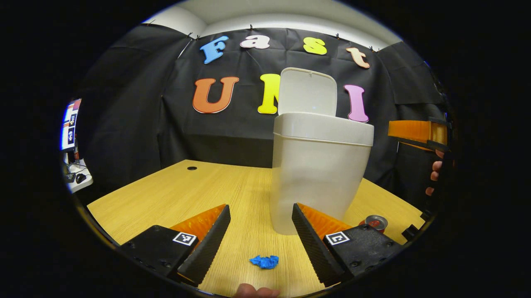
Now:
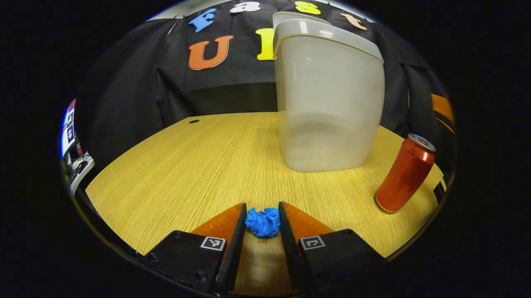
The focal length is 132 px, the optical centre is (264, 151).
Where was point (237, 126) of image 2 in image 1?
[234, 183]
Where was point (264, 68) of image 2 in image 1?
[262, 123]
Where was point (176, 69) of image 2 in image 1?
[181, 104]
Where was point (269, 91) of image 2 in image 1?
[265, 148]
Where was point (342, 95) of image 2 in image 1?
[322, 188]
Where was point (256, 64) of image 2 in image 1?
[256, 117]
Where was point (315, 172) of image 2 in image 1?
[295, 235]
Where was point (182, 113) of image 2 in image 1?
[181, 155]
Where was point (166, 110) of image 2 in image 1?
[165, 148]
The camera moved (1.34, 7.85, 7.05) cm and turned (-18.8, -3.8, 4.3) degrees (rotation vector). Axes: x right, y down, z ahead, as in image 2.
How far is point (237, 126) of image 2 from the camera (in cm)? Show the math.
Same point in image 1: (234, 183)
Lens distortion: too large to triangulate
Depth by eye ≈ 43.3 cm
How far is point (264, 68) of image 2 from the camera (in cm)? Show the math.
Same point in image 1: (262, 123)
Lens distortion: too large to triangulate
Depth by eye ≈ 55.1 cm
